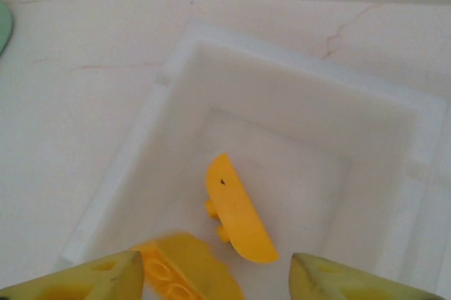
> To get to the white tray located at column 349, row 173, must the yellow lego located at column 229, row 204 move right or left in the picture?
right
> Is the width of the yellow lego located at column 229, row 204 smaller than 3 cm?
Yes.
